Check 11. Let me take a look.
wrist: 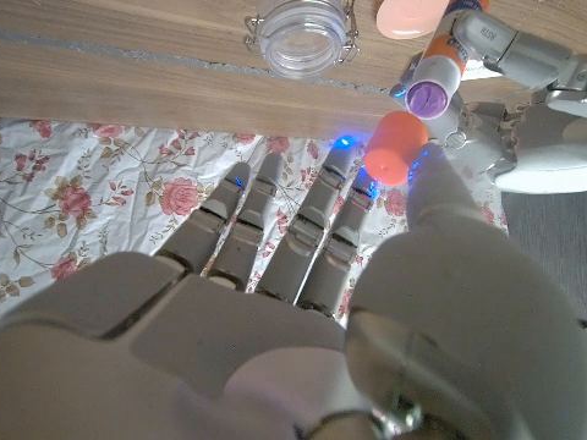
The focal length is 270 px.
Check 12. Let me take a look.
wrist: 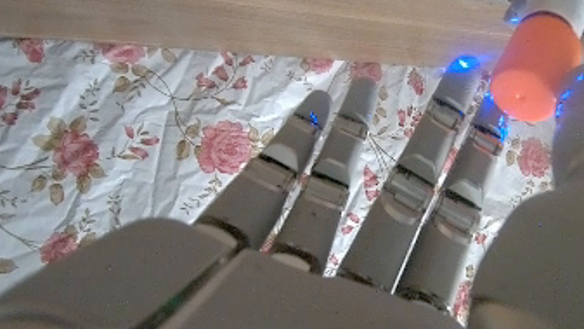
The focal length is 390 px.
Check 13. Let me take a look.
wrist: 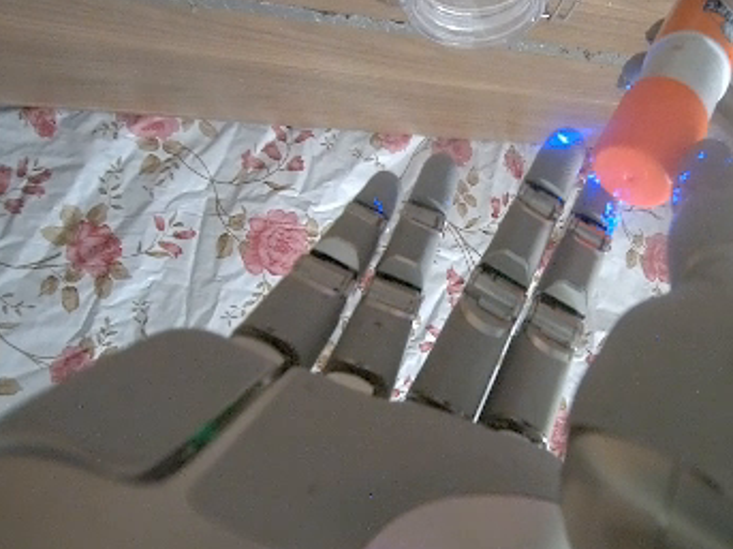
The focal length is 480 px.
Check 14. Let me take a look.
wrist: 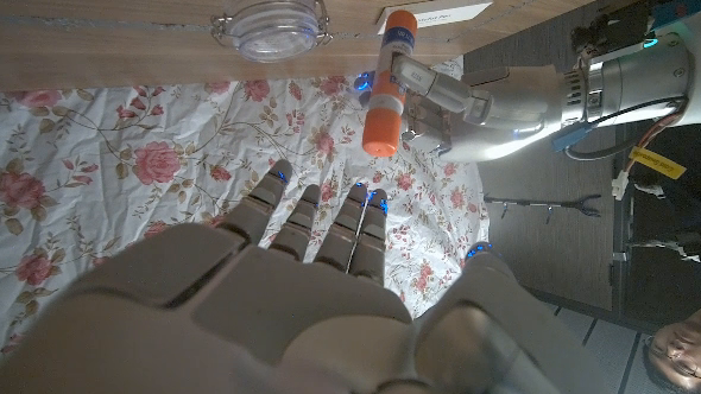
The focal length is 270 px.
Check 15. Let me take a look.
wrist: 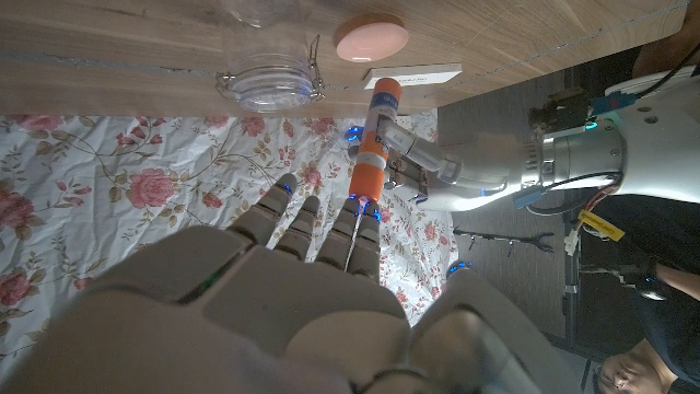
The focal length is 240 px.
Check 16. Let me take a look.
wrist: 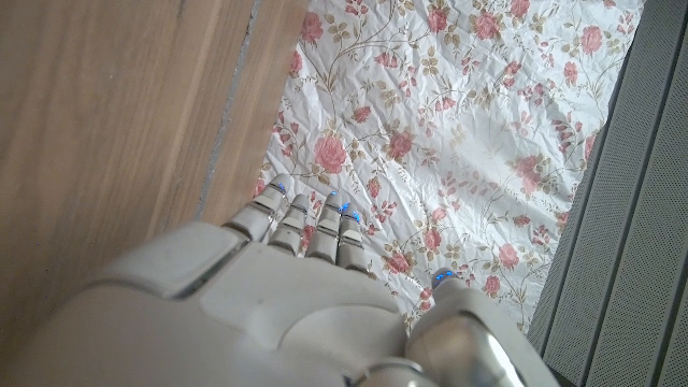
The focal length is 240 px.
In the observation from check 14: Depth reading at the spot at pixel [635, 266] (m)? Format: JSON {"answer_m": 1.457}
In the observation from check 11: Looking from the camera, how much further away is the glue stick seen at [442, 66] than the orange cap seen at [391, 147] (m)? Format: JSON {"answer_m": 0.032}
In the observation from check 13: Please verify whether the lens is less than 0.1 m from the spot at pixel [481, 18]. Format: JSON {"answer": false}
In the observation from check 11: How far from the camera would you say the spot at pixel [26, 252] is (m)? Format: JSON {"answer_m": 0.527}
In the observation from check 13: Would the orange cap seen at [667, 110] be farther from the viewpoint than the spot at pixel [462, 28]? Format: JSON {"answer": false}
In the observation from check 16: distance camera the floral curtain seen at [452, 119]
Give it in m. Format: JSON {"answer_m": 0.600}
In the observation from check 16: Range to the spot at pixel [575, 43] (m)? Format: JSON {"answer_m": 0.618}
